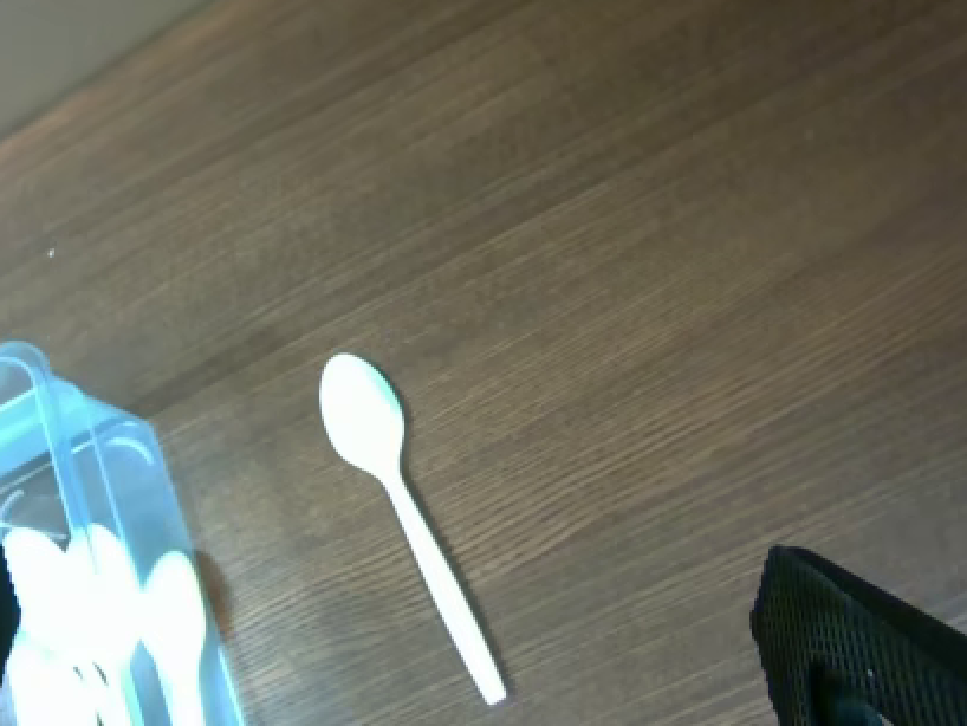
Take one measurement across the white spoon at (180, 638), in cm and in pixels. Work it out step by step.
Real size: about 2.8 cm
Edge pixels: (145, 638), (204, 638)
Size in pixels = 204 - 145 = 59 px
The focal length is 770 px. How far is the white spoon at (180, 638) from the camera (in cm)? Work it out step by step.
Distance from the camera = focal length * real size / size in pixels = 770 * 2.8 / 59 = 36.5 cm
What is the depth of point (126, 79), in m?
0.495
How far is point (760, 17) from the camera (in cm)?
38.8
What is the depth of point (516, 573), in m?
0.328
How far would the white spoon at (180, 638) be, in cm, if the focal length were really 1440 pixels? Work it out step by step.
Distance from the camera = focal length * real size / size in pixels = 1440 * 2.8 / 59 = 68.3 cm
